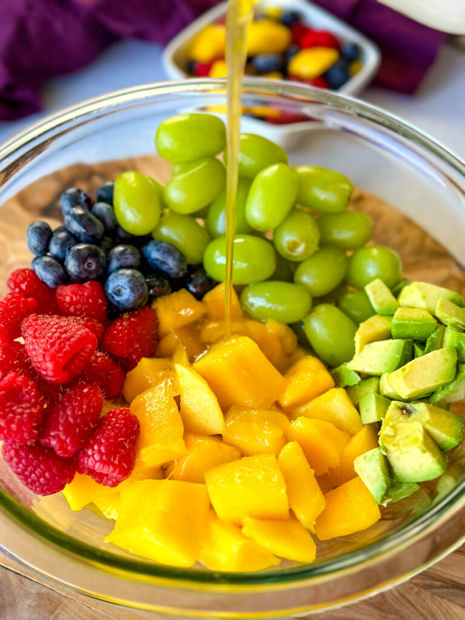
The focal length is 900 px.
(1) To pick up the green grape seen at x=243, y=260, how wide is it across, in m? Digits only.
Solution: 0.017
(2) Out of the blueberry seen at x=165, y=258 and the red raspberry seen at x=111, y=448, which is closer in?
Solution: red raspberry
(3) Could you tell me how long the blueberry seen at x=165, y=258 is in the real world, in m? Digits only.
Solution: 0.018
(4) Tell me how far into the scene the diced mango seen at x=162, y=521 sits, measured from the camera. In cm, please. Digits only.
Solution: 25.3
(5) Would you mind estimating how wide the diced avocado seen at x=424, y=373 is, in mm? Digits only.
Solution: 11
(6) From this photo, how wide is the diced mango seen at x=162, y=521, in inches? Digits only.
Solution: 0.9
